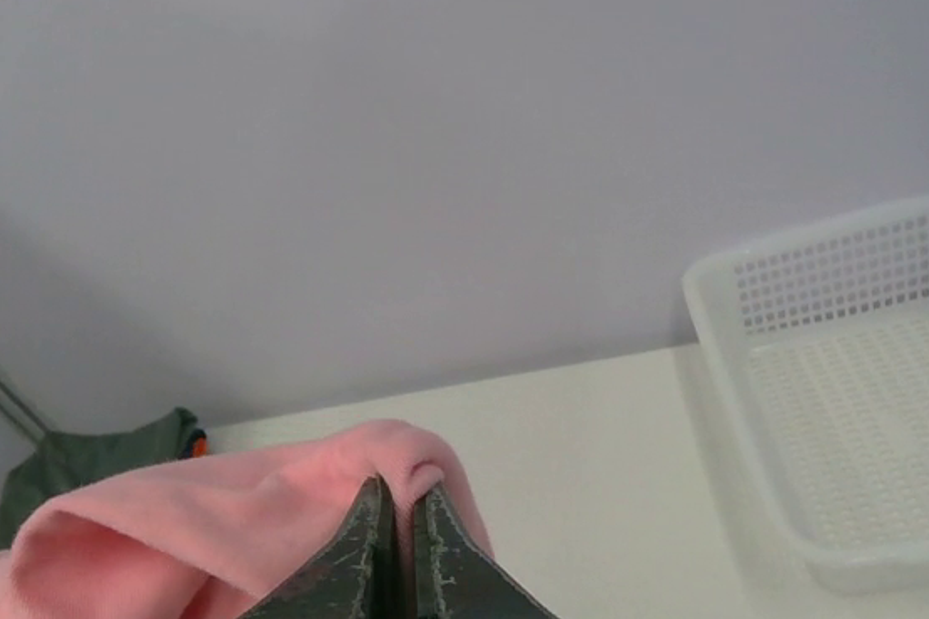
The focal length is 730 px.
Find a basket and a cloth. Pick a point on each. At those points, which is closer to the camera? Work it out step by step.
Basket: at (918, 339), depth ≈ 65.2 cm
Cloth: at (74, 458), depth ≈ 88.2 cm
Compare the depths: 65.2 < 88.2
Closer to the camera: basket
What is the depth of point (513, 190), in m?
0.69
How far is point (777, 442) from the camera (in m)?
0.63
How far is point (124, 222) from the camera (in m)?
0.78
